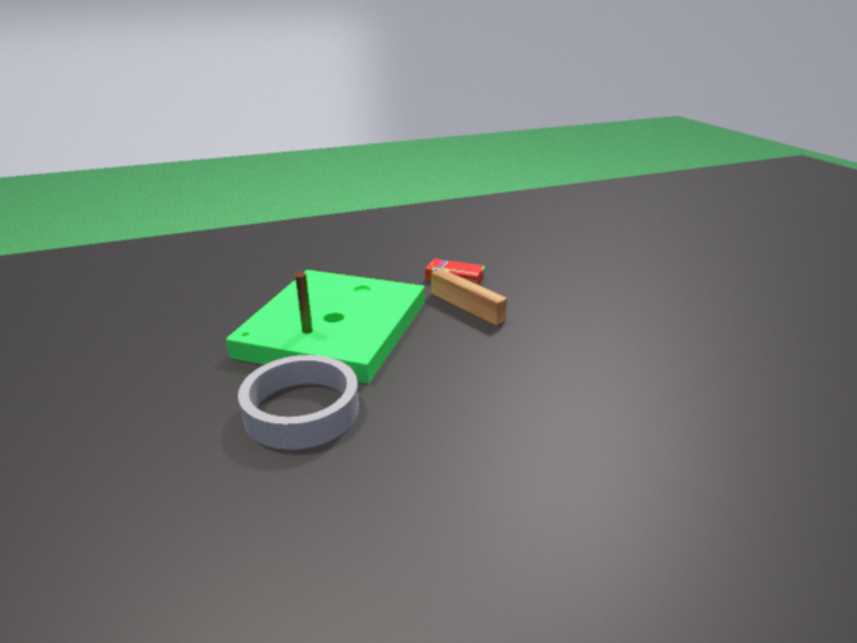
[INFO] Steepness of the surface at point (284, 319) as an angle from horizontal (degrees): 0°
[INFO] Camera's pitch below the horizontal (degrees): 29°
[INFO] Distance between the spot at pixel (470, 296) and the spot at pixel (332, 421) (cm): 22.7 cm
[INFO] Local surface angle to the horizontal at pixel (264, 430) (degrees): 90°
